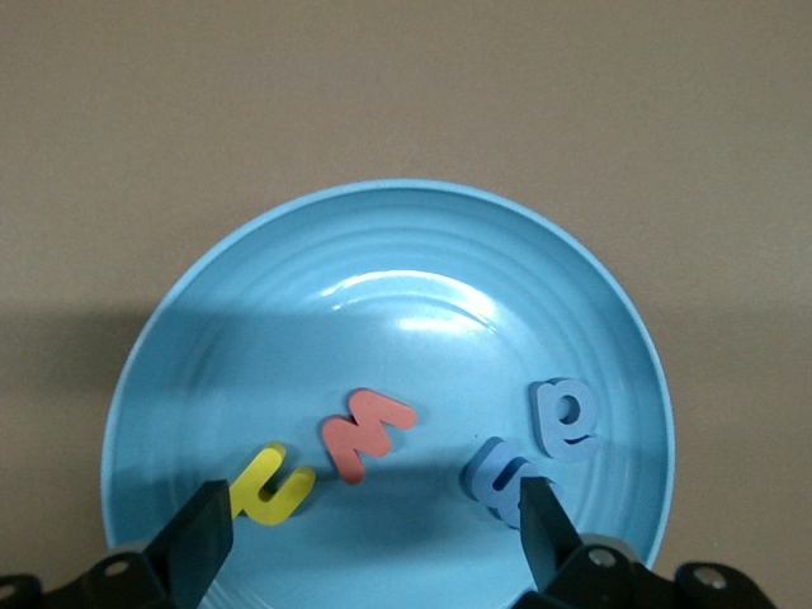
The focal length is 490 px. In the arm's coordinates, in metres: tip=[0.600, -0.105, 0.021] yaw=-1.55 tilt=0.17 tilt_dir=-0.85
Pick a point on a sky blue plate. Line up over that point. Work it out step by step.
Sky blue plate: pixel (382, 281)
Where the gripper would land: (371, 464)
Gap right in the image ≈ 0.004 m
Gap up in the image ≈ 0.070 m
Image right, in the arm's axes = (cos(yaw), sin(yaw)) = (cos(-1.55), sin(-1.55)) = (0.021, -1.000)
Image up, in the arm's axes = (-sin(yaw), cos(yaw)) = (1.000, 0.021)
Move = gap right × image right + gap up × image up = 0.004 × (0.021, -1.000) + 0.070 × (1.000, 0.021) = (0.070, -0.003) m
Goal = tip + move = (0.600, -0.105) + (0.070, -0.003) = (0.670, -0.108) m
Distance to move = √(0.070² + (-0.003)²) = 0.070 m
Lined up before the move (within 0.02 m)? 0.070 ≥ 0.02, so no
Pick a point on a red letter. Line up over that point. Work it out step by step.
Red letter: pixel (367, 432)
Where the gripper would land: (371, 464)
Gap right in the image ≈ -0.003 m
Gap up in the image ≈ 0.015 m
Image right, in the arm's axes = (cos(yaw), sin(yaw)) = (cos(-1.55), sin(-1.55)) = (0.021, -1.000)
Image up, in the arm's axes = (-sin(yaw), cos(yaw)) = (1.000, 0.021)
Move = gap right × image right + gap up × image up = -0.003 × (0.021, -1.000) + 0.015 × (1.000, 0.021) = (0.015, 0.003) m
Goal = tip + move = (0.600, -0.105) + (0.015, 0.003) = (0.615, -0.102) m
Distance to move = √(0.015² + 0.003²) = 0.015 m
Lined up before the move (within 0.02 m)? 0.015 < 0.02, so yes
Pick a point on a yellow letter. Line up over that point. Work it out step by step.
Yellow letter: pixel (267, 510)
Where the gripper would land: (371, 464)
Gap right in the image ≈ -0.038 m
Gap up in the image ≈ -0.012 m
Image right, in the arm's axes = (cos(yaw), sin(yaw)) = (cos(-1.55), sin(-1.55)) = (0.021, -1.000)
Image up, in the arm's axes = (-sin(yaw), cos(yaw)) = (1.000, 0.021)
Move = gap right × image right + gap up × image up = -0.038 × (0.021, -1.000) + (-0.012) × (1.000, 0.021) = (-0.013, 0.038) m
Goal = tip + move = (0.600, -0.105) + (-0.013, 0.038) = (0.587, -0.067) m
Distance to move = √((-0.013)² + 0.038²) = 0.040 m
Lined up before the move (within 0.02 m)? 0.040 ≥ 0.02, so no
